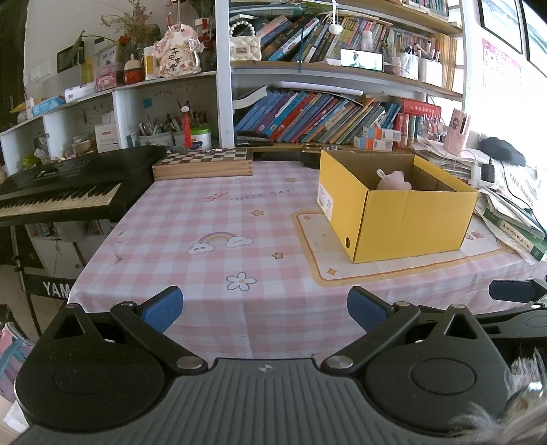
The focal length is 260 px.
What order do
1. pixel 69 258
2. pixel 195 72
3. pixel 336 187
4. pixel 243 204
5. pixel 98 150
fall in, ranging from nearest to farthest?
pixel 336 187
pixel 243 204
pixel 195 72
pixel 98 150
pixel 69 258

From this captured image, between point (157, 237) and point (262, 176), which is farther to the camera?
point (262, 176)

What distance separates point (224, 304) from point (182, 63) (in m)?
0.722

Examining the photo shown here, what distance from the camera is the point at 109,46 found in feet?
2.486

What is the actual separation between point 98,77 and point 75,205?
538 millimetres

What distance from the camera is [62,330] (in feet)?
0.208

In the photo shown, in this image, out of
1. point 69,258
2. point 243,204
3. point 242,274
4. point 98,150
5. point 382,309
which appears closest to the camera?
point 382,309

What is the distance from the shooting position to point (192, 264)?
1.235ft

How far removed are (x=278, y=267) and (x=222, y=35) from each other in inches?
27.91

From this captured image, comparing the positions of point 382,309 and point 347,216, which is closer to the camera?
point 382,309

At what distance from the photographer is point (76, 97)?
0.721 metres

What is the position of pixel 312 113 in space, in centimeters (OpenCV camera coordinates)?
(17.4, -41.0, 84.5)

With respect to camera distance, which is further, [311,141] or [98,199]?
[311,141]

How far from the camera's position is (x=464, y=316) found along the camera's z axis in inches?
2.72

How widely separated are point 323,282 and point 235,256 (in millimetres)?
141

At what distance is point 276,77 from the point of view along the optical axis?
874 millimetres

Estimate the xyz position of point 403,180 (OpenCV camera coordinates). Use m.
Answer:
(0.298, -0.100, 0.483)

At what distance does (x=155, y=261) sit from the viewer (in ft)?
1.254

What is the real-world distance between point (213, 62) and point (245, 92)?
0.261m

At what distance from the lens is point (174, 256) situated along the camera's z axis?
0.393 m

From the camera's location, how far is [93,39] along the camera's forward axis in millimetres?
755

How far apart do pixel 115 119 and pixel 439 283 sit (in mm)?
1075

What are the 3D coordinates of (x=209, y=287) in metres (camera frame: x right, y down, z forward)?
(-0.074, 0.080, 0.336)
